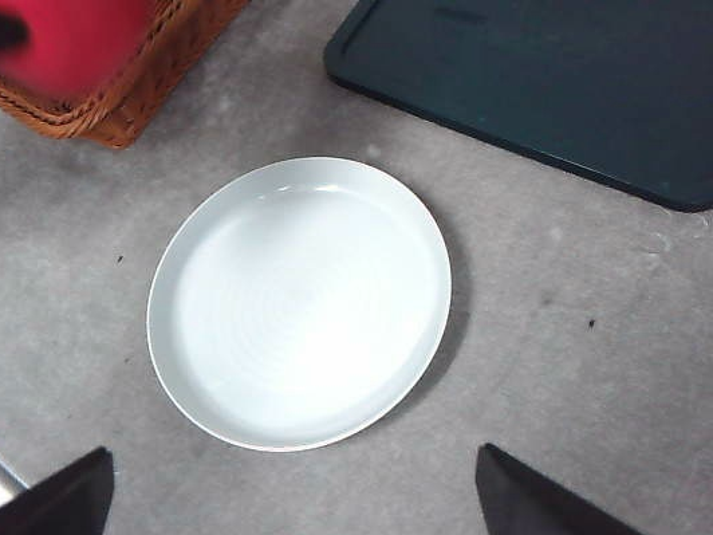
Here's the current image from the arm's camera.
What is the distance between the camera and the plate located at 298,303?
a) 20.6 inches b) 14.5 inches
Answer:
b
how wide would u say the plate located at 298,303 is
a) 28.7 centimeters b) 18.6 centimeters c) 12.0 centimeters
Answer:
b
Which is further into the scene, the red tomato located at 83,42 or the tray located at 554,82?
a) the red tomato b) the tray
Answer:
b
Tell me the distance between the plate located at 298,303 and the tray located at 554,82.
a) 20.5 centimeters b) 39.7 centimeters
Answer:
a
